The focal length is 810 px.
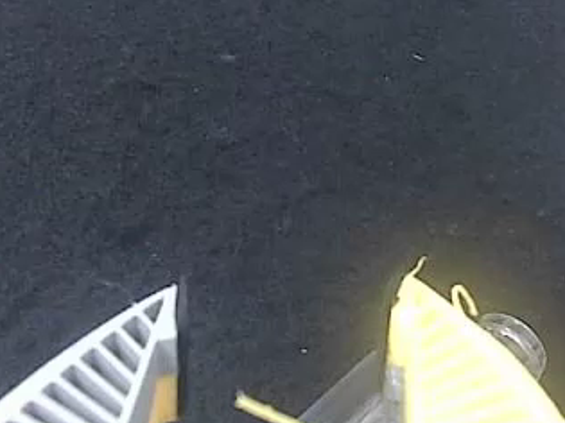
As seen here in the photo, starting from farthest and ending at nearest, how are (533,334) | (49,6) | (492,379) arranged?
(49,6), (533,334), (492,379)

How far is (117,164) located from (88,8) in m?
0.07

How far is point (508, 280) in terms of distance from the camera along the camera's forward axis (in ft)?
0.77

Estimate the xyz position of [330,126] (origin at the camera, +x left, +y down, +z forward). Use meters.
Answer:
(-0.016, -0.027, 0.260)

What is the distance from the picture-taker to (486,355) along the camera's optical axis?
114 mm

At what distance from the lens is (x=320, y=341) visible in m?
0.21

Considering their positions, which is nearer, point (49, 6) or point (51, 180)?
point (51, 180)

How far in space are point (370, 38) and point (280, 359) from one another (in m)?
0.13

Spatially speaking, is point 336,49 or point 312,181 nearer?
point 312,181

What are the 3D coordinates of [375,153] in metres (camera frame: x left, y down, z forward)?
(-0.029, -0.018, 0.256)

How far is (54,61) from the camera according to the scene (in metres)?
0.26

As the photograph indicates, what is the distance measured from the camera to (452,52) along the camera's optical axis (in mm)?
288

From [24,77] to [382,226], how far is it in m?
0.12

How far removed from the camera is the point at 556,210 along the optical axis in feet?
0.82

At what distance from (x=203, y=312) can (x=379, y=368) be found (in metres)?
0.05

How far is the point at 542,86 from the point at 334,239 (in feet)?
0.34

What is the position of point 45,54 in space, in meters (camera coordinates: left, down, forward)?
(0.077, -0.051, 0.264)

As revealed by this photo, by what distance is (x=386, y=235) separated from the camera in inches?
9.35

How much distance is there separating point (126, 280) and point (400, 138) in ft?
0.33

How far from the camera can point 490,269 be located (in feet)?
0.77

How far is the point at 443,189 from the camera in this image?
250 mm

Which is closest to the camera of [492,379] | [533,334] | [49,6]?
[492,379]

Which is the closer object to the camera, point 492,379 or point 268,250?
point 492,379
